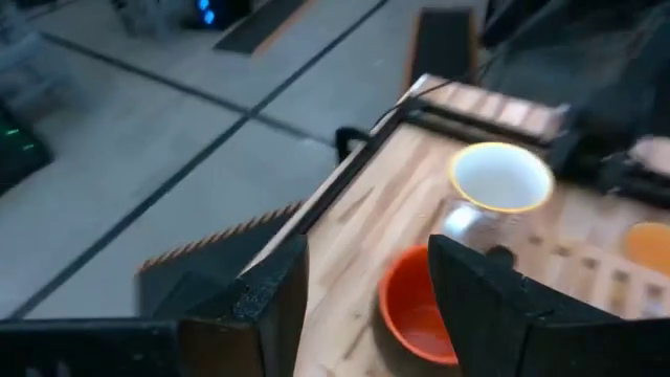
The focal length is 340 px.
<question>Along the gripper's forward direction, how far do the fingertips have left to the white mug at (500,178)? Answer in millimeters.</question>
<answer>Estimated 187 millimeters.</answer>
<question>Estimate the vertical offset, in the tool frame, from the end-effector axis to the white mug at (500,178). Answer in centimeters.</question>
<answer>It's 3.6 centimeters down in the gripper's frame.</answer>
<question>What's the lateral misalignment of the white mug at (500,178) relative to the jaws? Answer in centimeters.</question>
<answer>I'd say 13.3 centimeters right.</answer>
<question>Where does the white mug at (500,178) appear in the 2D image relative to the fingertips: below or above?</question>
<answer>In the 2D image, the white mug at (500,178) is above the fingertips.</answer>
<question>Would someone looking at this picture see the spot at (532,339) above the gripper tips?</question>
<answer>No.</answer>
